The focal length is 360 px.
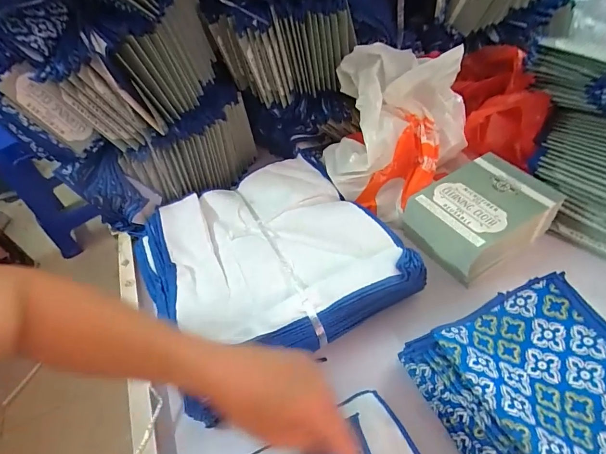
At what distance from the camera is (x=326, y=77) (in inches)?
21.57

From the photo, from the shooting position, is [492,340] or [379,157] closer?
[492,340]

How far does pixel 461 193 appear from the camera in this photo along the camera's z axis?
1.569 feet

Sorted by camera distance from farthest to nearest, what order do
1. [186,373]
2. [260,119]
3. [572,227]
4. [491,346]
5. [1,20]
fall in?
1. [260,119]
2. [572,227]
3. [1,20]
4. [491,346]
5. [186,373]

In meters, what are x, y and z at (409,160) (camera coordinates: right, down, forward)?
(0.156, -0.097, 0.528)

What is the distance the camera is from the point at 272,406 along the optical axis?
0.26 meters

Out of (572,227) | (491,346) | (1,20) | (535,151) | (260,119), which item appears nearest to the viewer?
(491,346)

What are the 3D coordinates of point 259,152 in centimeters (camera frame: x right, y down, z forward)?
(-8.7, -14.9, 72.0)

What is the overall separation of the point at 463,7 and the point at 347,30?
256 mm

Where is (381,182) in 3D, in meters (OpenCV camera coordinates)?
(0.116, -0.065, 0.534)

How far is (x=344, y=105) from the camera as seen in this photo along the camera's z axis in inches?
23.24

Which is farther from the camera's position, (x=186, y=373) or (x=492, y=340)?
(x=492, y=340)

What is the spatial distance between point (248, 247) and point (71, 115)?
310 mm

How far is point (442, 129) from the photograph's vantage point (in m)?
0.51

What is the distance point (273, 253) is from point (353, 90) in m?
0.28

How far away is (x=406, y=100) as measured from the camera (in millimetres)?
519

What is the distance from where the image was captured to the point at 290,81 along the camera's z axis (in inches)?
21.84

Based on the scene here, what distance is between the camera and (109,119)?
0.48 metres

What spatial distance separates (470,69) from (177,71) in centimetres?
48.2

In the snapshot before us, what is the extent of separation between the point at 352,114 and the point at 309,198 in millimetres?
183

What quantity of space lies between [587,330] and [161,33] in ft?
1.94

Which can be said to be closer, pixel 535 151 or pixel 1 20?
pixel 1 20

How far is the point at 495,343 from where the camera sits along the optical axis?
354 millimetres
